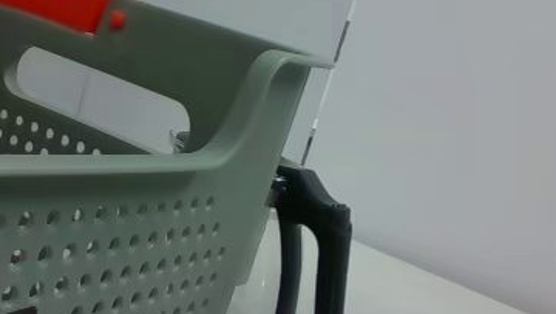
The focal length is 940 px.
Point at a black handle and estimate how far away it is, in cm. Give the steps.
Position in the image: (305, 204)
Endpoints: (281, 261), (346, 263)
Size in pixels = √((346 − 281)² + (263 − 261)²) = 65 px
Real size ≈ 3.9 cm
Distance = focal length × real size / size in pixels = 940 × 3.9 / 65 = 56.4 cm
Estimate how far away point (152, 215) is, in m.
0.286
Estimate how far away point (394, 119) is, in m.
0.934
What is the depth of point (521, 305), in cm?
88.2
